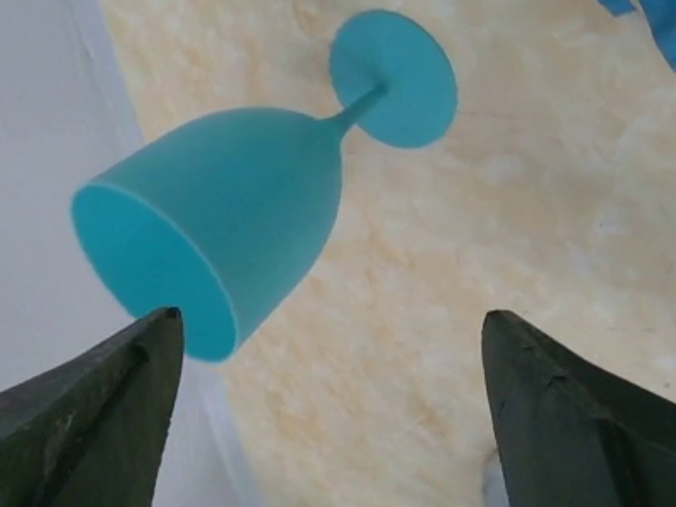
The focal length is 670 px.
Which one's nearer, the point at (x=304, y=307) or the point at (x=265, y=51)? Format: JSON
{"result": "point at (x=265, y=51)"}
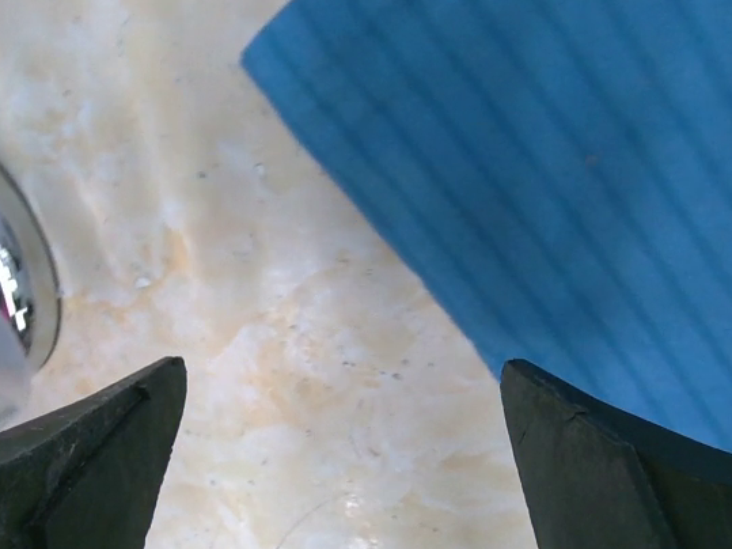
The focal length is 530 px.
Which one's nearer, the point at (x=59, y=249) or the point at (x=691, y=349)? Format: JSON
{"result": "point at (x=691, y=349)"}
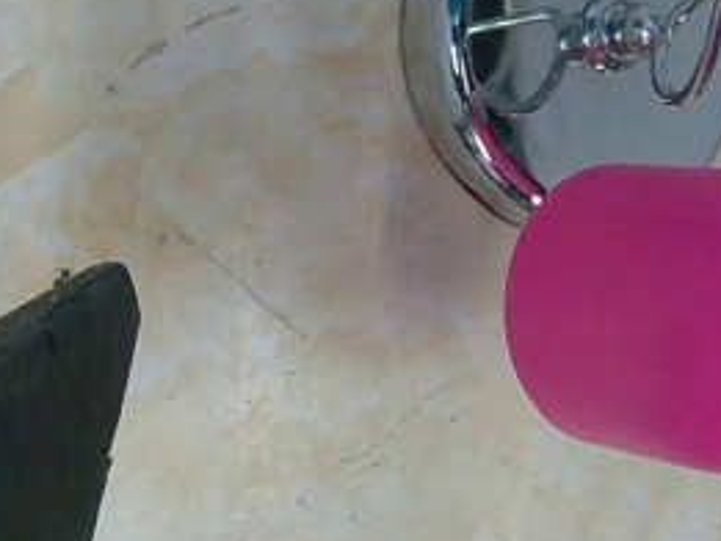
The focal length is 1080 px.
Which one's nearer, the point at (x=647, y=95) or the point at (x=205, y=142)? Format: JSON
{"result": "point at (x=205, y=142)"}
